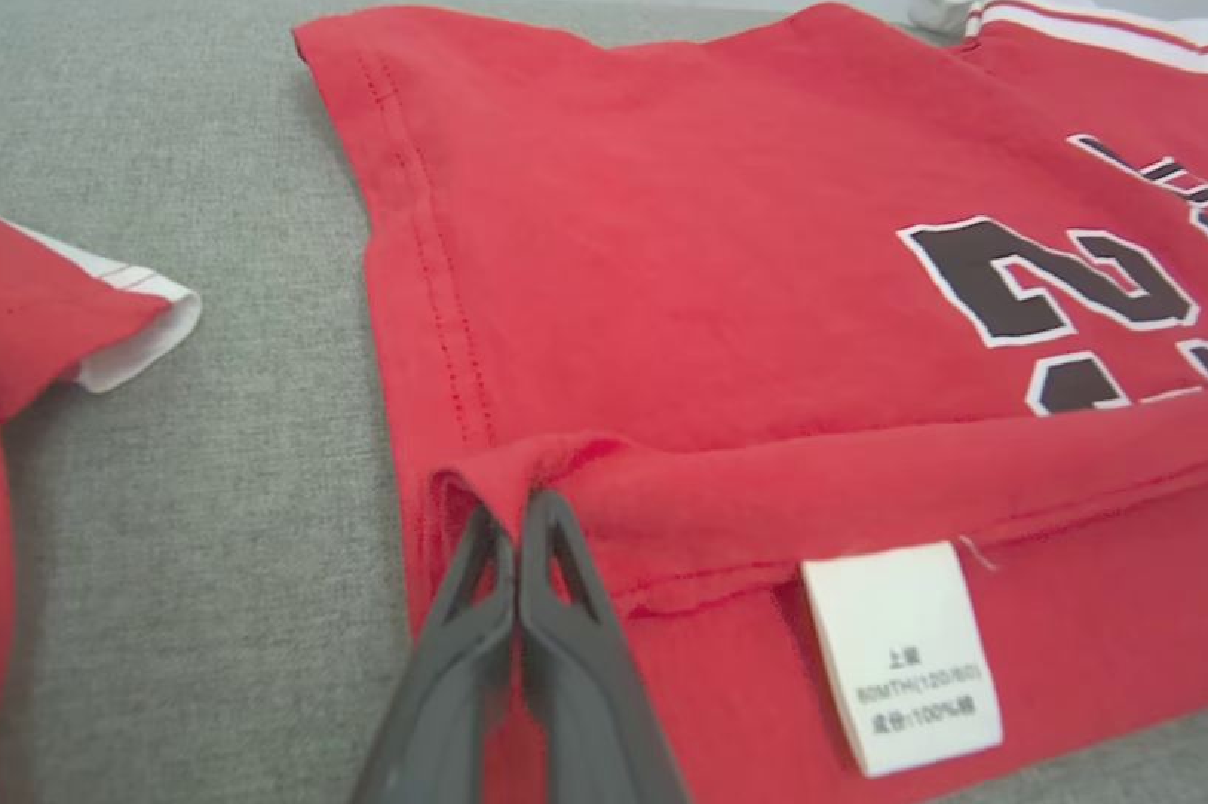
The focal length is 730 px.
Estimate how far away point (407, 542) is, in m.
0.12
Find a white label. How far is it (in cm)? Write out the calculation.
Location: (914, 692)
Opposite edges: (876, 553), (933, 762)
Size in pixels = √((933 − 876)² + (762 − 553)²) = 217 px
True size ≈ 3.2 cm
Distance = focal length × true size ÷ size in pixels = 730 × 3.2 ÷ 217 = 10.8 cm
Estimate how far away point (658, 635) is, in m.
0.12
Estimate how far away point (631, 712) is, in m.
0.07
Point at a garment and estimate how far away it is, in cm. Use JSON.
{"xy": [769, 257], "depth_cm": 17.3}
